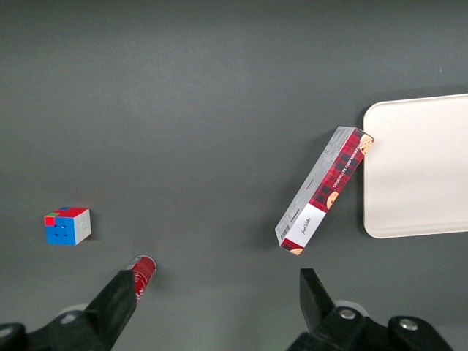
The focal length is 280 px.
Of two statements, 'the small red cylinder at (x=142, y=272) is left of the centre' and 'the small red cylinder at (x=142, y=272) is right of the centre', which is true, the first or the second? the first
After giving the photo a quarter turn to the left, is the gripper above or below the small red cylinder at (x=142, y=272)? above
